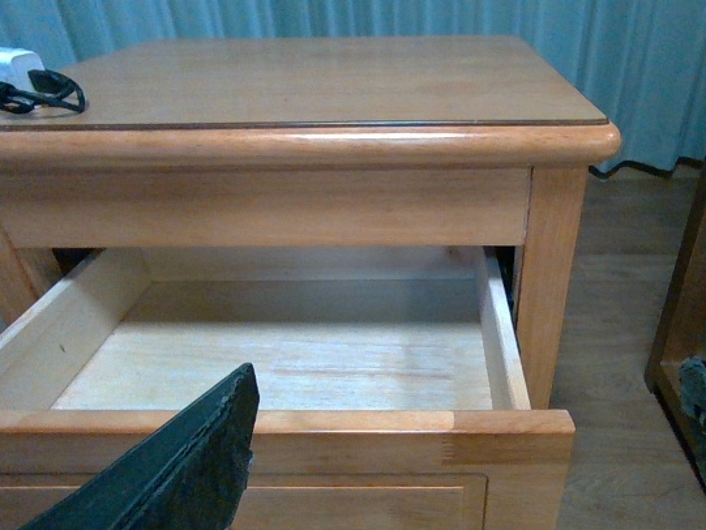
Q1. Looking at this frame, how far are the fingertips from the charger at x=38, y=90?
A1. about 15.1 inches

